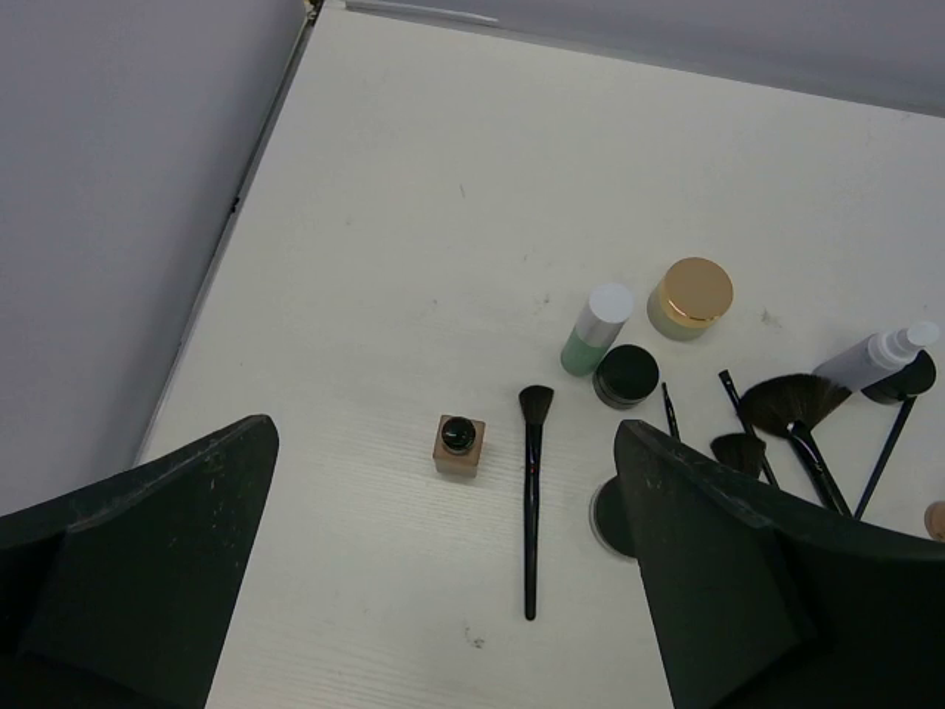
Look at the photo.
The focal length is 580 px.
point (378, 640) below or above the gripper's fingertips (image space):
Below.
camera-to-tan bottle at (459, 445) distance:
37 cm.
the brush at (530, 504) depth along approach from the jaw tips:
11 cm.
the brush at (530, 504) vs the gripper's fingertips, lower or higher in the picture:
Lower.
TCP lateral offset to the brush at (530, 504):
Right by 5 cm.
